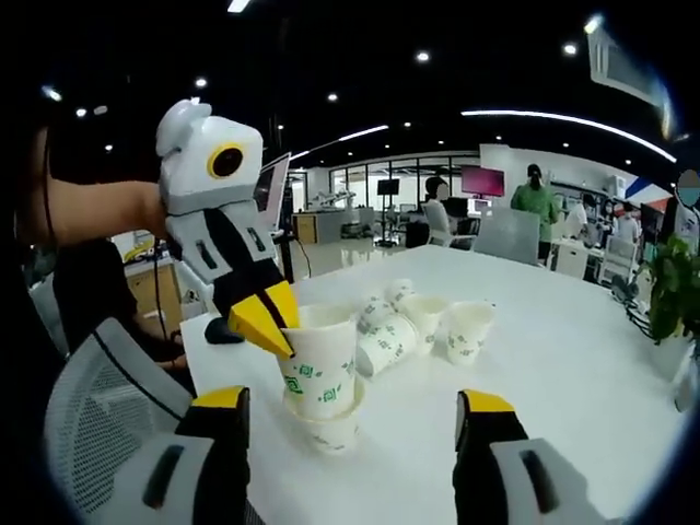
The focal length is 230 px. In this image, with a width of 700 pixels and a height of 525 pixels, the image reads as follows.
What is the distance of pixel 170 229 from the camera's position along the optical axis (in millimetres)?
124

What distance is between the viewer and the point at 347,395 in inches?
6.46

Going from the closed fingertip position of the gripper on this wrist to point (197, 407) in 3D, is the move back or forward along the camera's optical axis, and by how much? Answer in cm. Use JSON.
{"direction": "back", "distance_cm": 5.5}

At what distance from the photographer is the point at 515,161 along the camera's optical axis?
3377 mm

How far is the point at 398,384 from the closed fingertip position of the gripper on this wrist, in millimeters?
194

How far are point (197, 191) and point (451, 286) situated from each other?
65.5 centimetres

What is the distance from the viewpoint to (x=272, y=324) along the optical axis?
0.138 metres

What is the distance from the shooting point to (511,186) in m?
3.589

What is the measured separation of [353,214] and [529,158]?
432.2cm

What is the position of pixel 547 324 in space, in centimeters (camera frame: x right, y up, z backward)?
(45.5, -10.1, -38.4)

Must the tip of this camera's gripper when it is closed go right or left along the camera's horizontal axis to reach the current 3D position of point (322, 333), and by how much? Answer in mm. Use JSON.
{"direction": "left", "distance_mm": 29}

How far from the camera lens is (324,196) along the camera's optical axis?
16.683ft

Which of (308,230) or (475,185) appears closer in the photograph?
(475,185)

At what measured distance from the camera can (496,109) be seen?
210.4 cm

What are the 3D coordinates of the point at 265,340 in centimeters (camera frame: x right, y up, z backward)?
(-5.4, -3.8, -13.4)

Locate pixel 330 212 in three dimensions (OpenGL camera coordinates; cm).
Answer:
(-45.7, 150.5, -495.0)

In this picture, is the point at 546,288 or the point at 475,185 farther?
the point at 475,185

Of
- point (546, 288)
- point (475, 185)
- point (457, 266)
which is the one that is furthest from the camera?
point (475, 185)

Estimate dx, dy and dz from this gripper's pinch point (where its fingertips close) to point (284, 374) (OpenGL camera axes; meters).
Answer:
(-0.061, -0.014, -0.028)

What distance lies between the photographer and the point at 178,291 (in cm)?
160.4

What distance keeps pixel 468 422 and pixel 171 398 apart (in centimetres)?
31.6

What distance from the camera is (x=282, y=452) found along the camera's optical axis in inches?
7.43

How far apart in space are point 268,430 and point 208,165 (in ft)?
0.887

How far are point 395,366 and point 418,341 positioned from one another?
5.2cm

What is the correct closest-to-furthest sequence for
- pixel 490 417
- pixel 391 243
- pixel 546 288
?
pixel 490 417 < pixel 546 288 < pixel 391 243

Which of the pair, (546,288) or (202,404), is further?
(546,288)

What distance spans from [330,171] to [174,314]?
17.162 feet
